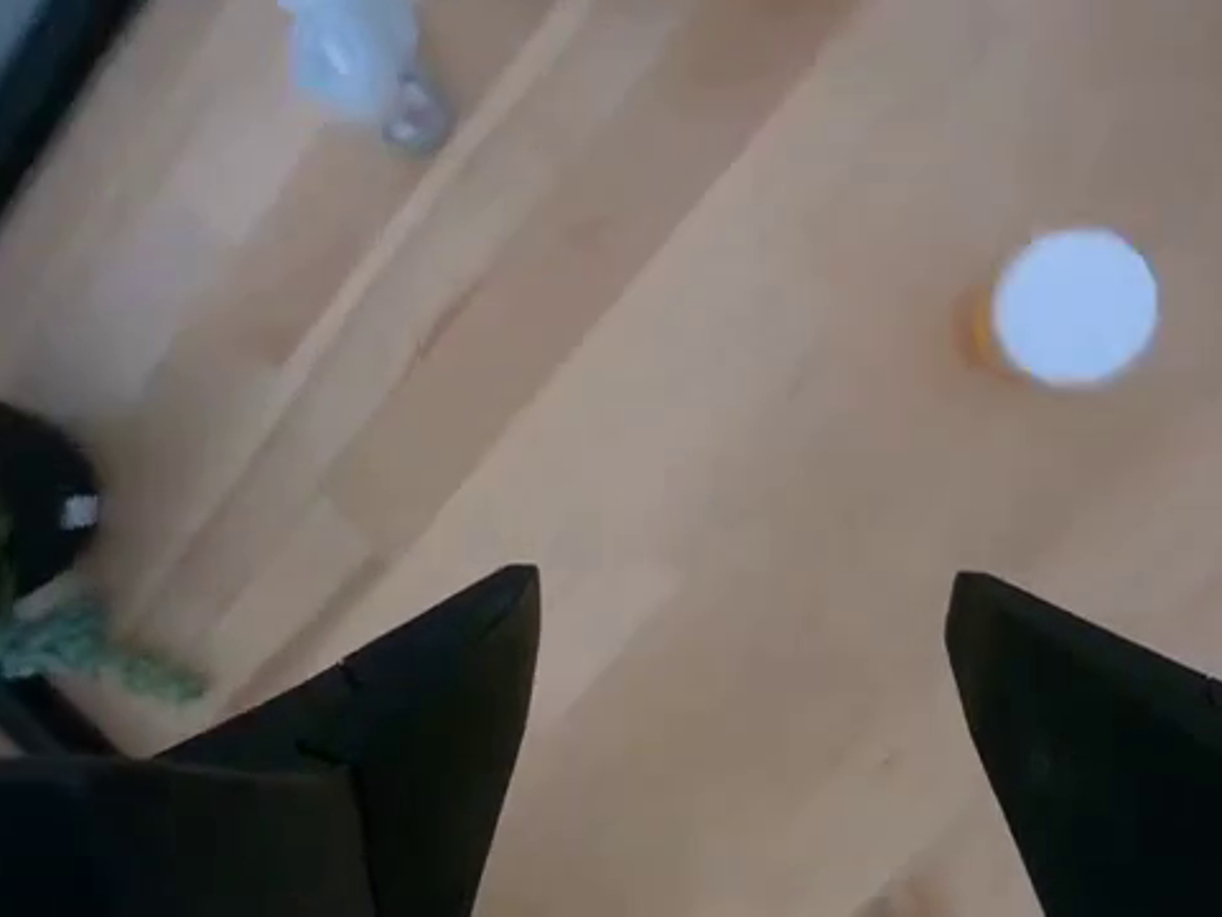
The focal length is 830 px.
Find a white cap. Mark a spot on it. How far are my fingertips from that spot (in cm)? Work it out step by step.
Where the fingertips would meet: pixel (748, 610), depth ~ 11.0 cm
White cap: pixel (1075, 294), depth ~ 23.5 cm
Forward = object depth - fingertip depth = 23.5 - 11.0 = 12.5 cm
Right of the fingertips ~ 10.6 cm
Down from the fingertips ~ -6.8 cm
Total distance = sqrt(forward**2 + right**2 + down**2) = sqrt(12.5**2 + 10.6**2 + (-6.8)**2) = 17.7 cm
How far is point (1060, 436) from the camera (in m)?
0.30
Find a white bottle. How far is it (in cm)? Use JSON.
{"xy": [355, 36], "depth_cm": 27.6}
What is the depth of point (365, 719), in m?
0.07
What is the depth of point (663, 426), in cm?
32.6
